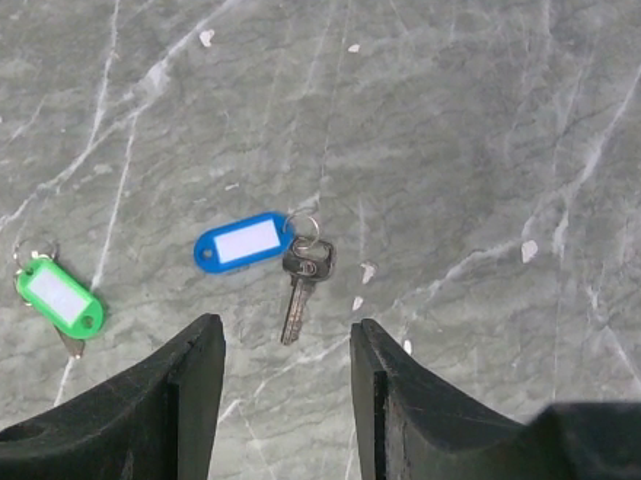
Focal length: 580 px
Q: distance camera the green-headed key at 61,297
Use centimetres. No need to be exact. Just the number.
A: 28
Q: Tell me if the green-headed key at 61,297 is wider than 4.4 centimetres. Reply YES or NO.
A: NO
